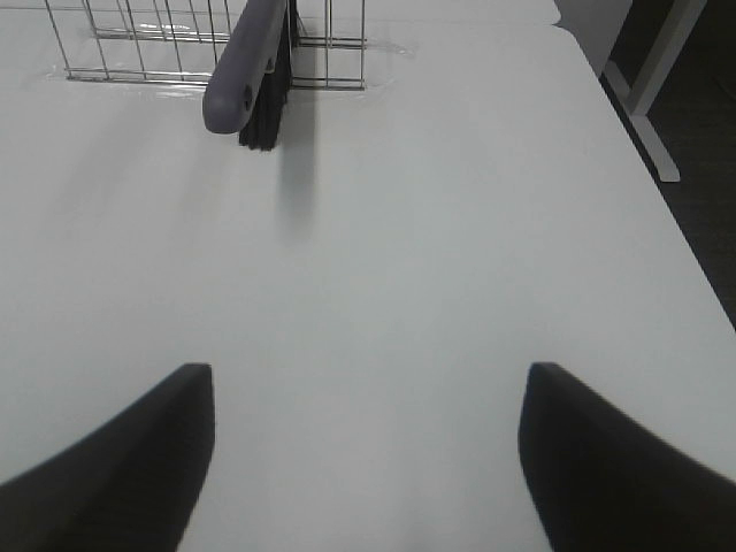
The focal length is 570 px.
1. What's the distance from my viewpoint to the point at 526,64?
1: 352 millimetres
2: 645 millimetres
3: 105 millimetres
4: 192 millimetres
2
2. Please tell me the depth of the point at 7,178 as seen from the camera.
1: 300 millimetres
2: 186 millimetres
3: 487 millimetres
3
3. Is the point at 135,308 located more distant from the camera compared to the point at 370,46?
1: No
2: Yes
1
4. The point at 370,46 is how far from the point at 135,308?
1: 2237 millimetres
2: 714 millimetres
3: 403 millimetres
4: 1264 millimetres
3
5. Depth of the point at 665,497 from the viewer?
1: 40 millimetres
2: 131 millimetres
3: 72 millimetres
3
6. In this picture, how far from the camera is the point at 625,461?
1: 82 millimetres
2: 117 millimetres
1
